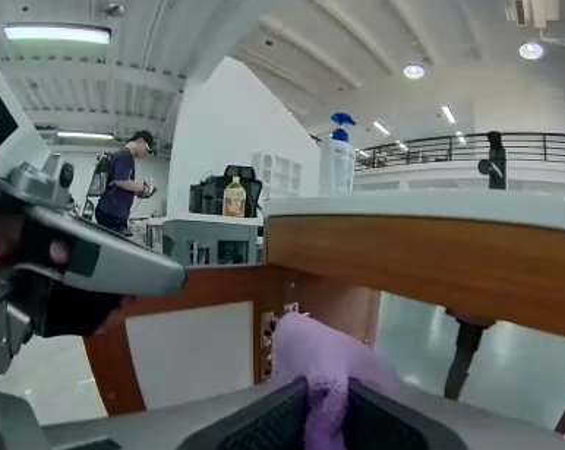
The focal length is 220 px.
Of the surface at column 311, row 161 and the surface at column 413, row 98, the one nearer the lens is the surface at column 311, row 161.
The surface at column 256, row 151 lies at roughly 4.11 meters from the camera.
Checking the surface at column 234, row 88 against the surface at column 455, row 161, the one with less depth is the surface at column 234, row 88.
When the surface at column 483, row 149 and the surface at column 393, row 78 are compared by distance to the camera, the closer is the surface at column 483, row 149.
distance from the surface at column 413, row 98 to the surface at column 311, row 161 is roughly 4.75 meters
